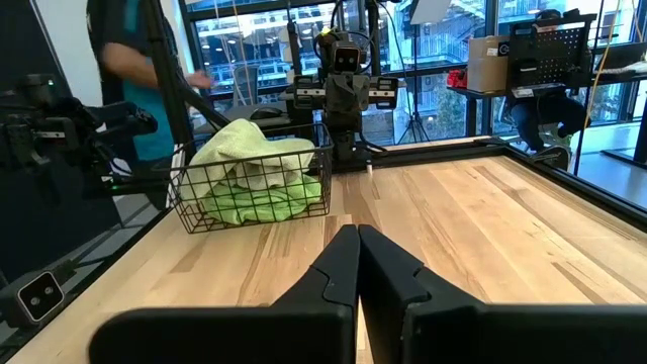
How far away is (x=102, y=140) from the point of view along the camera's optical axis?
75.9cm

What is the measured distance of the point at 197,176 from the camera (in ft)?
1.669

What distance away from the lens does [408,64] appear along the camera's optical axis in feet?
11.583

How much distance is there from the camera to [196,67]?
3554 millimetres

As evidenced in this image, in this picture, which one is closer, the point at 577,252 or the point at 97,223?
the point at 577,252

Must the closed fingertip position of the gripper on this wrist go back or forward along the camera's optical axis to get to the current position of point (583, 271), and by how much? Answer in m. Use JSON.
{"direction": "forward", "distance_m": 0.244}

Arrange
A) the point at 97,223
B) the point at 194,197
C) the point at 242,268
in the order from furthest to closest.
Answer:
the point at 97,223
the point at 194,197
the point at 242,268

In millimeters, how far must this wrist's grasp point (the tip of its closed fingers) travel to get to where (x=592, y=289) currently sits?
346

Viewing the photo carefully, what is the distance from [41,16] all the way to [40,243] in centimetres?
148.0

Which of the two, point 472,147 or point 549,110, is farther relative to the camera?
point 549,110

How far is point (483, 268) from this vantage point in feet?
1.240

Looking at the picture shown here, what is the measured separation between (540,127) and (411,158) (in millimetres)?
2796

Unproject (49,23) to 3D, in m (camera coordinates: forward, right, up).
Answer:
(2.196, -1.903, 1.070)

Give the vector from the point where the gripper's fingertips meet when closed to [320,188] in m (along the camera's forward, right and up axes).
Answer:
(0.457, -0.026, 0.007)

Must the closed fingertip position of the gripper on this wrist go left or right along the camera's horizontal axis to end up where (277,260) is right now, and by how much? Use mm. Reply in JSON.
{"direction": "left", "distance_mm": 81}

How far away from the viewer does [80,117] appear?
69.7 cm

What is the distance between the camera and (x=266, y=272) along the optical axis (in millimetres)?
420

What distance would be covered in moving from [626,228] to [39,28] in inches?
118.38

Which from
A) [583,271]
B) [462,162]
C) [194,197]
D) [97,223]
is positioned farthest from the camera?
[97,223]

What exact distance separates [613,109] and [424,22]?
7.171 ft

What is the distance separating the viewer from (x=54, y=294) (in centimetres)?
38.8

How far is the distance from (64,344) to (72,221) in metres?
2.421

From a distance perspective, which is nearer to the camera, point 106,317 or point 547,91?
point 106,317

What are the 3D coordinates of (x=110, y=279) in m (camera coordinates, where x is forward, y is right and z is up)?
(0.441, -0.298, -0.133)

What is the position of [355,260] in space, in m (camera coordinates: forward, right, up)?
(0.077, 0.006, -0.018)

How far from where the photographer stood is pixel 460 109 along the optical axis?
3586mm

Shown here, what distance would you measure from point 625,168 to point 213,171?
3373 mm
